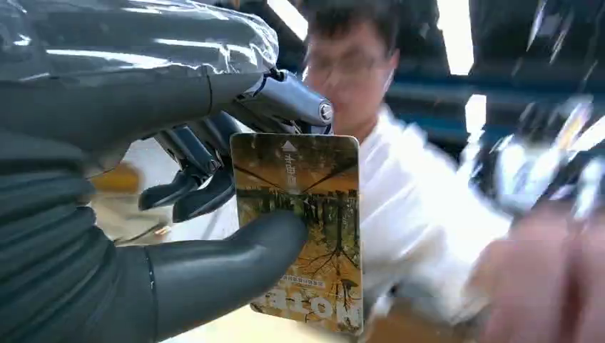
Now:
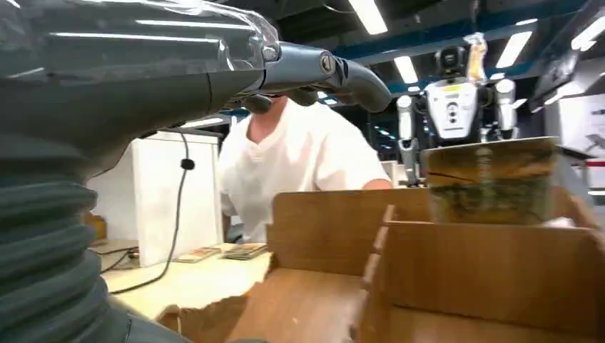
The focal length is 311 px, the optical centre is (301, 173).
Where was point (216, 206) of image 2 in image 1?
hidden
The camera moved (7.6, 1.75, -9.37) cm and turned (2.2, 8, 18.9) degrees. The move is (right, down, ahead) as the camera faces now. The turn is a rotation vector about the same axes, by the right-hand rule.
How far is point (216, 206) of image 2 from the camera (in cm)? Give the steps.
In image 1: hidden, so can't triangulate
Depth ≈ 69.5 cm
